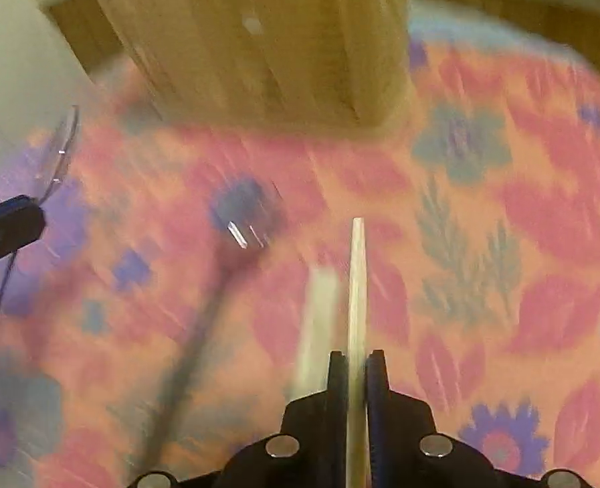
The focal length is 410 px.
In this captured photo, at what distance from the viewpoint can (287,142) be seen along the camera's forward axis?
26.4 cm

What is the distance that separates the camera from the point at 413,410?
88 mm

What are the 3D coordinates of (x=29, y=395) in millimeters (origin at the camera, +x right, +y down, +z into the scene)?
(-185, 95, 217)

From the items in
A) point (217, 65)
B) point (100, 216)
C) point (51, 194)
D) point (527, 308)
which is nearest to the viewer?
point (527, 308)

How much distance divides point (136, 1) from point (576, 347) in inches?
12.30

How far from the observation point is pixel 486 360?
168 mm

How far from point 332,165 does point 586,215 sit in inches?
6.06

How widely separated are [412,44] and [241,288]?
23.2cm

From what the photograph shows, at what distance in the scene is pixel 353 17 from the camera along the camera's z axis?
0.17 m

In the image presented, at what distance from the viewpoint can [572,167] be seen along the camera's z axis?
20.7cm

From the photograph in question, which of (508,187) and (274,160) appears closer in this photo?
(508,187)

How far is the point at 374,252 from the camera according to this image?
21.0 centimetres

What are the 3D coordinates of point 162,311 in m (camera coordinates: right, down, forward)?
(-0.078, 0.037, 0.222)

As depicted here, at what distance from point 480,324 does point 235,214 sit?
5.91 inches

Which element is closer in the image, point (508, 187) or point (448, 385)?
point (448, 385)

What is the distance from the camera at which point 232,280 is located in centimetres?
22.1

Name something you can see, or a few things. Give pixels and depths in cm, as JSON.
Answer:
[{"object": "dark utensil", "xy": [200, 328], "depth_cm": 21.1}, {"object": "desk", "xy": [528, 248], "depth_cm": 19.0}]

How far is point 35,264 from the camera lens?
0.892 ft
